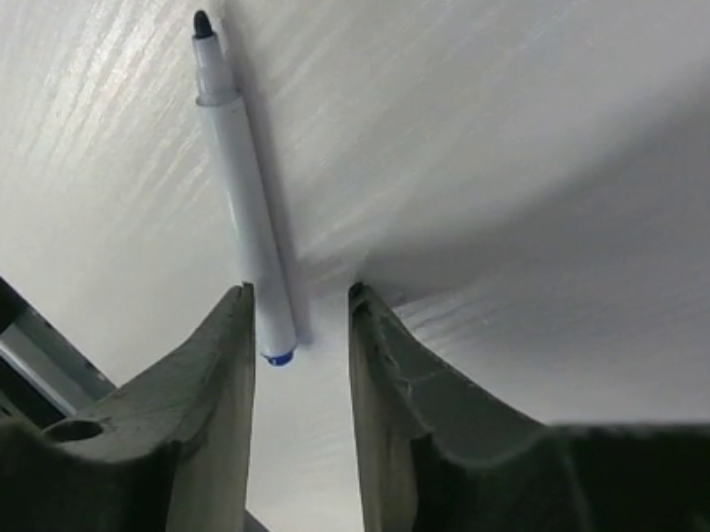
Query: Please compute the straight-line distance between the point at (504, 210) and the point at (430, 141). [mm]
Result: 18 mm.
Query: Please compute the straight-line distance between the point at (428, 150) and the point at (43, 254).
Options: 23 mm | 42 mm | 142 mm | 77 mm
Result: 142 mm
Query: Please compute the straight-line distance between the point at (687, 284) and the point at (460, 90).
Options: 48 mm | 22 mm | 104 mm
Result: 48 mm
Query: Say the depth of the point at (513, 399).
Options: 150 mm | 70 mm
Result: 150 mm
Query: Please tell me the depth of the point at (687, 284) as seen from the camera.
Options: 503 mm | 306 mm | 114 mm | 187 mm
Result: 114 mm
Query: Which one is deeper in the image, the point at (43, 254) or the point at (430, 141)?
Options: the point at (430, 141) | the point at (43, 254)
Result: the point at (43, 254)
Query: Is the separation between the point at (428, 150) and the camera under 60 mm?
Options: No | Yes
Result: No
